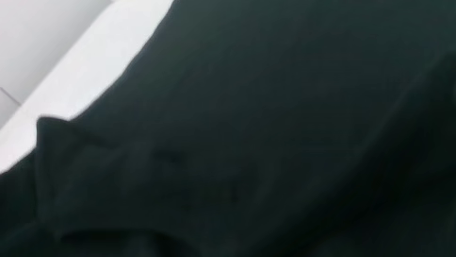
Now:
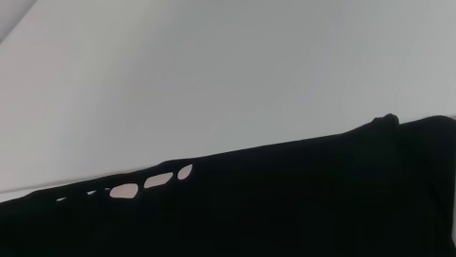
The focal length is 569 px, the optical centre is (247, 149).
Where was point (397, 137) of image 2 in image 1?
out of view
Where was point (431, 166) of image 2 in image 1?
out of view
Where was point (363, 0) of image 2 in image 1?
out of view
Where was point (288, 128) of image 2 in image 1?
out of view
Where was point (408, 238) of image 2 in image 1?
out of view
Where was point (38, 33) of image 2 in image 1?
out of view
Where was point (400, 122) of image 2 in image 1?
out of view
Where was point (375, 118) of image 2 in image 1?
out of view
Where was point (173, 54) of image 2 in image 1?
out of view
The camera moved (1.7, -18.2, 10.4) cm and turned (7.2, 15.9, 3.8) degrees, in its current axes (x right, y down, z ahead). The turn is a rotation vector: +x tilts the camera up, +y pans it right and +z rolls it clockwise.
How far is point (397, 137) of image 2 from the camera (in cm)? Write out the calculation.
Same point in image 1: out of view, so can't triangulate
Estimated depth: about 35.4 cm
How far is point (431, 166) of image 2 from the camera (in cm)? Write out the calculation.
Same point in image 1: out of view, so can't triangulate
Estimated depth: about 32.6 cm
